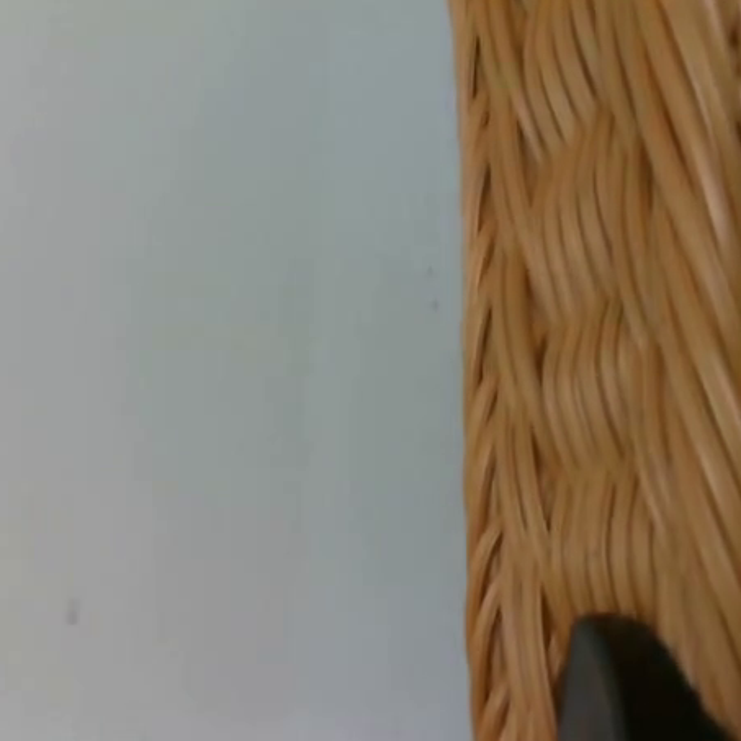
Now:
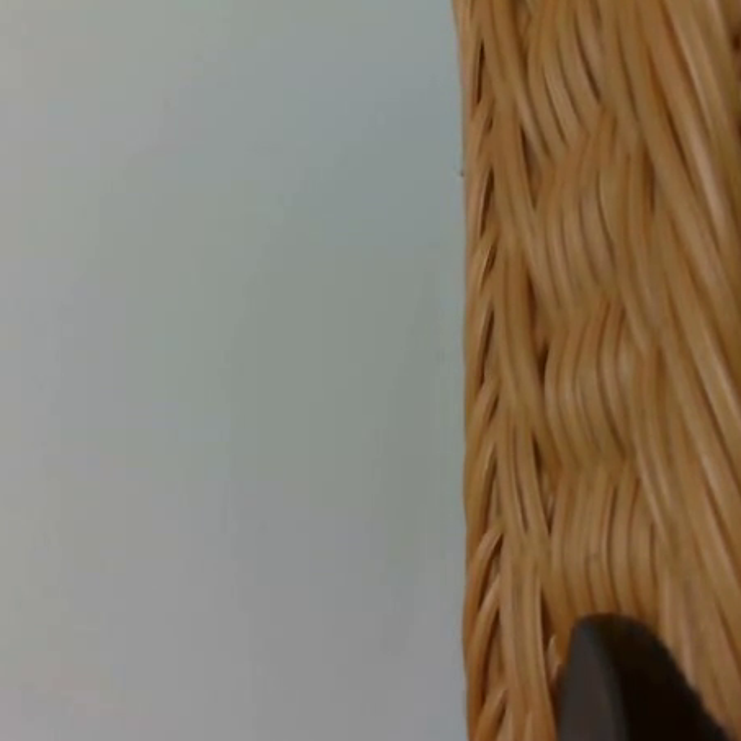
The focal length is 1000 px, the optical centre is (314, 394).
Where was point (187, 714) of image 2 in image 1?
out of view
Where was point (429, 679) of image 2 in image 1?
out of view
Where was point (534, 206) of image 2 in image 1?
moved
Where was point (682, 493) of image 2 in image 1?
moved
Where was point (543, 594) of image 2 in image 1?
moved
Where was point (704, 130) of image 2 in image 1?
moved
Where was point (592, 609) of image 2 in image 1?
on the gripper
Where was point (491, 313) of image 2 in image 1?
moved
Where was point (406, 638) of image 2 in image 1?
out of view
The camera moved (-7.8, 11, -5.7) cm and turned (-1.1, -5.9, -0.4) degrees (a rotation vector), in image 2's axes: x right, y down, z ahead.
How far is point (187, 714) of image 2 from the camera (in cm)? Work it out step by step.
Match in image 1: out of view, so can't triangulate
Depth by eye ≈ 25.4 cm
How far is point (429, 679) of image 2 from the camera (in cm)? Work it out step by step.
Match in image 1: out of view, so can't triangulate
Depth by eye ≈ 28.6 cm
